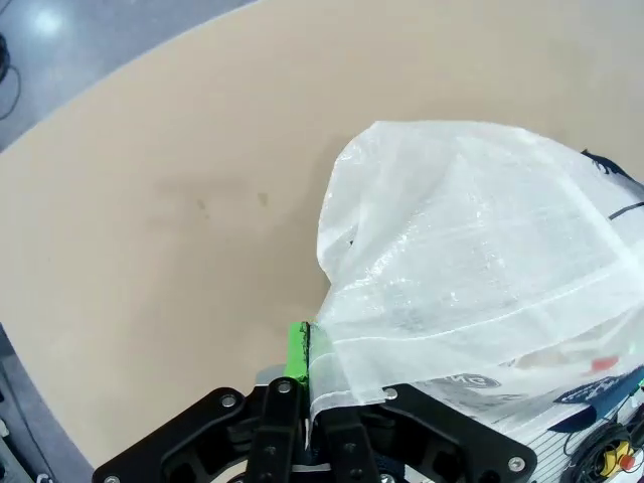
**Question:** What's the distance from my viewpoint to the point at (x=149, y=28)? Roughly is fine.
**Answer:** 110 cm

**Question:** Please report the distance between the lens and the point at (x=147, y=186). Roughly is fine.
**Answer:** 32 cm

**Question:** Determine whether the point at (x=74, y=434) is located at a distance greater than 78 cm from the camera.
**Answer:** no

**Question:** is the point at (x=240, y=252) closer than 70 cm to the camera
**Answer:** yes

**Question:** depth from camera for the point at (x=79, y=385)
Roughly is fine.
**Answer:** 34 cm

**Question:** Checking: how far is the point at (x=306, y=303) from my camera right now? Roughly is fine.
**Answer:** 35 cm

